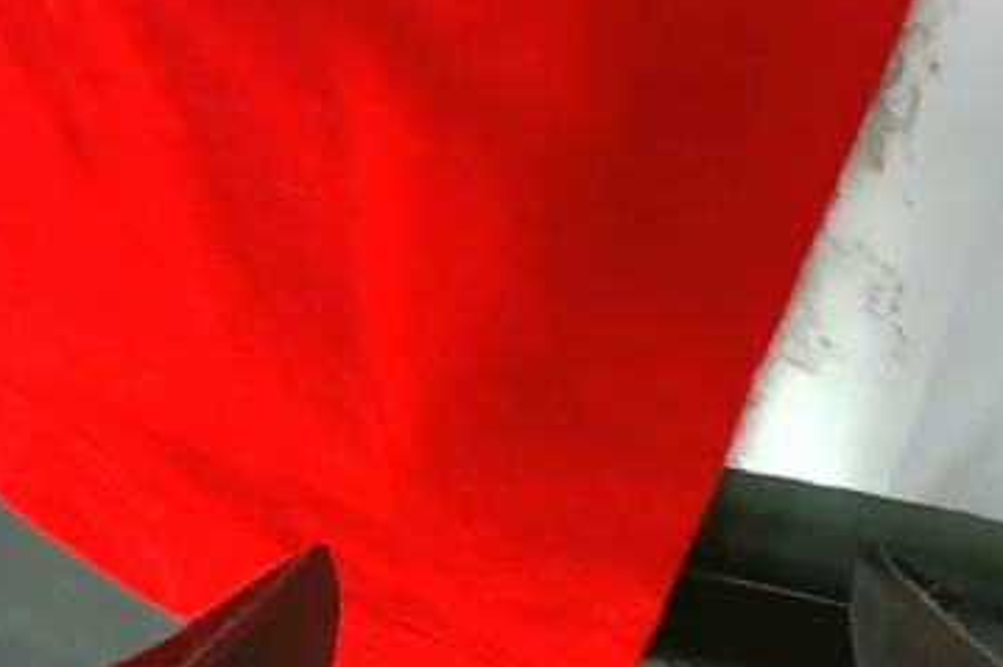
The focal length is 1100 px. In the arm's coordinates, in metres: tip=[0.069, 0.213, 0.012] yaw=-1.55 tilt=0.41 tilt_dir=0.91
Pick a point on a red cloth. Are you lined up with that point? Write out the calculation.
Red cloth: at (266, 152)
Spot straight below the gripper: (603, 556)
Offset right in the image ≈ -0.042 m
Offset up in the image ≈ 0.055 m
Image right, in the arm's axes = (cos(yaw), sin(yaw)) = (cos(-1.55), sin(-1.55)) = (0.021, -1.000)
Image up, in the arm's axes = (-sin(yaw), cos(yaw)) = (1.000, 0.021)
Move = offset right * image right + offset up * image up = -0.042 * (0.021, -1.000) + 0.055 * (1.000, 0.021) = (0.054, 0.043) m
Goal = tip + move = (0.069, 0.213) + (0.054, 0.043) = (0.123, 0.256) m
Distance to move = sqrt(0.054^2 + 0.043^2) = 0.069 m
Lined up (within 0.02 m)? 0.069 >= 0.02, so no
